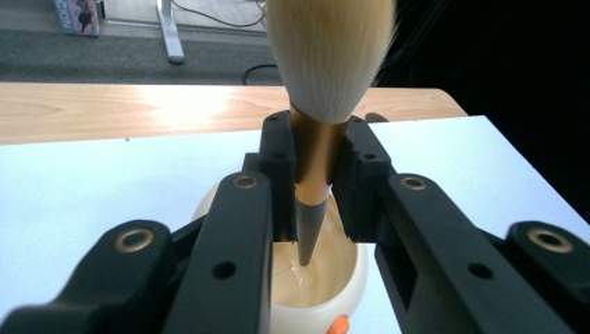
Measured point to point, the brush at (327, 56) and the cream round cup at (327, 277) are 16.3 cm apart.
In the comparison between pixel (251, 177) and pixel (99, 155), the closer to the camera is pixel (251, 177).
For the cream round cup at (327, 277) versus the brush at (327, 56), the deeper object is the cream round cup.
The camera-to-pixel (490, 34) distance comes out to 117.4 cm.
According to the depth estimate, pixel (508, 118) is 115.2 cm from the camera.
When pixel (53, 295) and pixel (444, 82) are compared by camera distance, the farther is pixel (444, 82).
